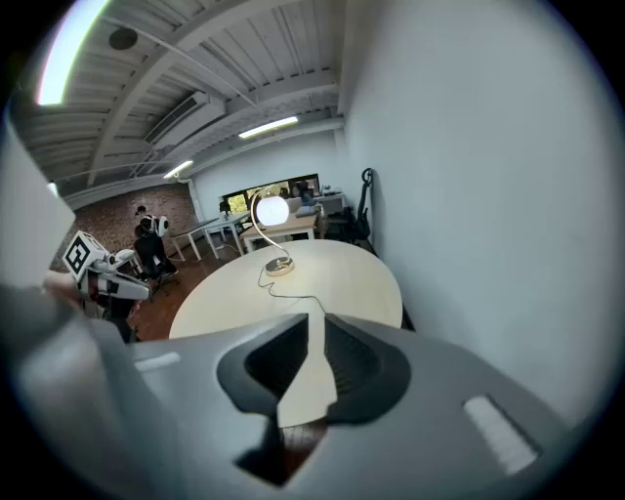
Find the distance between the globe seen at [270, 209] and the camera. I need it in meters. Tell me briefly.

Its depth is about 0.57 m.

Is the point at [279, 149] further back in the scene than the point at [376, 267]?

Yes.

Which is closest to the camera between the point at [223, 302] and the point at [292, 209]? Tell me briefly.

The point at [223, 302] is nearer.

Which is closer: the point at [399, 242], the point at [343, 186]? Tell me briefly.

Closer: the point at [399, 242]

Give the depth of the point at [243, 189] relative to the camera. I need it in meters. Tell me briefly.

It's 4.17 m away.

